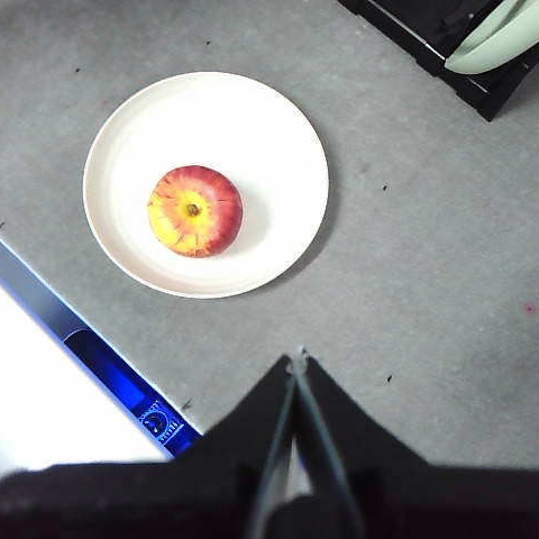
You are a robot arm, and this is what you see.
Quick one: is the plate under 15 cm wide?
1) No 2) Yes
1) No

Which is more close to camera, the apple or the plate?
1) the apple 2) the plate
1) the apple

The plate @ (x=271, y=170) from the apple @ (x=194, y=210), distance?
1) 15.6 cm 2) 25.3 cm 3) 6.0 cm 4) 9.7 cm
4) 9.7 cm

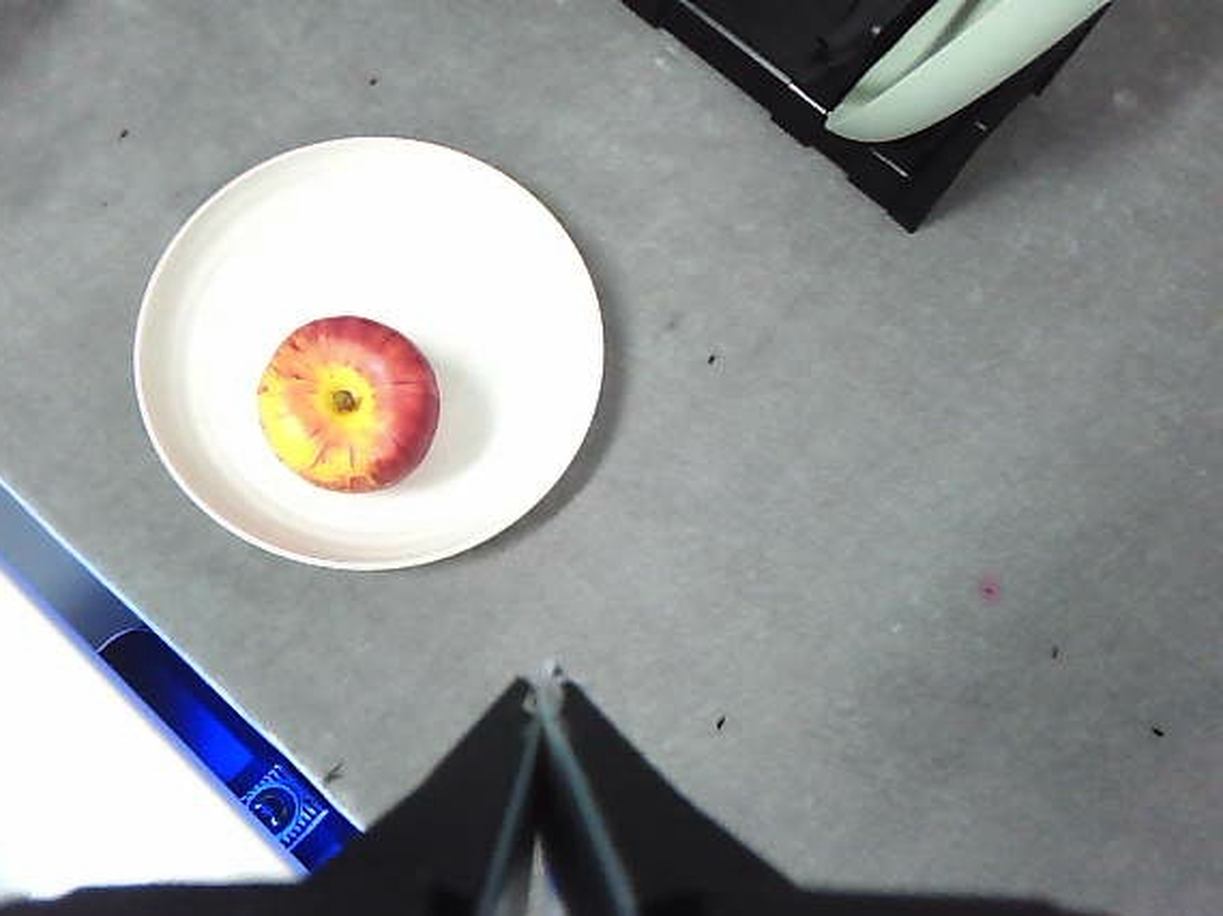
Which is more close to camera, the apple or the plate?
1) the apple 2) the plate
1) the apple

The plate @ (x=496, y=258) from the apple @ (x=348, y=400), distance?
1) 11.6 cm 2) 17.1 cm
1) 11.6 cm

